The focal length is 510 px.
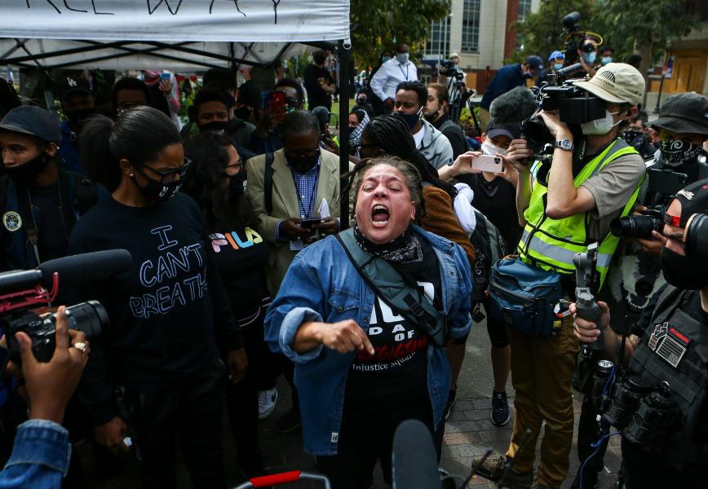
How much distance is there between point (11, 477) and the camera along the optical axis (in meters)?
1.07

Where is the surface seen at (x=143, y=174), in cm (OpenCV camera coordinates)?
(-93, -31, 226)

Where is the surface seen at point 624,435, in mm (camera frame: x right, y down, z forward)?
(1024, 725, 1941)

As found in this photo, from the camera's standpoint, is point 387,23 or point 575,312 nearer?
point 575,312

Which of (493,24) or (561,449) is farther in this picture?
(493,24)

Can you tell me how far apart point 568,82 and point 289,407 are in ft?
9.94

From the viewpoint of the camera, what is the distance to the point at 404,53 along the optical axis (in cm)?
987

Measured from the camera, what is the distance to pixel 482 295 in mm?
3476

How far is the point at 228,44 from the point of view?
6.77 m

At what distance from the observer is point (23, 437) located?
111 cm

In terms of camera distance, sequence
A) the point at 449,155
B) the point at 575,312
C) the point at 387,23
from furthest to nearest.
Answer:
the point at 387,23 → the point at 449,155 → the point at 575,312

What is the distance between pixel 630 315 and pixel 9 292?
9.09 feet

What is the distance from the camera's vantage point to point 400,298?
215 cm

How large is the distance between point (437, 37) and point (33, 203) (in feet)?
195

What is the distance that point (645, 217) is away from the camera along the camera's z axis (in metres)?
2.38

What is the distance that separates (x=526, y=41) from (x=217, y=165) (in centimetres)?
3724

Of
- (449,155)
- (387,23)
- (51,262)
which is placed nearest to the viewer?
(51,262)

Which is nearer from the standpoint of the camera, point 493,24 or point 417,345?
point 417,345

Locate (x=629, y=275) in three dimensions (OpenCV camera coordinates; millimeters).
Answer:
(1504, 167, 2808)

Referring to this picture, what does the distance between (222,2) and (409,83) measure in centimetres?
246

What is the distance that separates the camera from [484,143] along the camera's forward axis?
4113 mm

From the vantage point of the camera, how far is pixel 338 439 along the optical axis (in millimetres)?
2232

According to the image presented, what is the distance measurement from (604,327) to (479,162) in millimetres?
1357
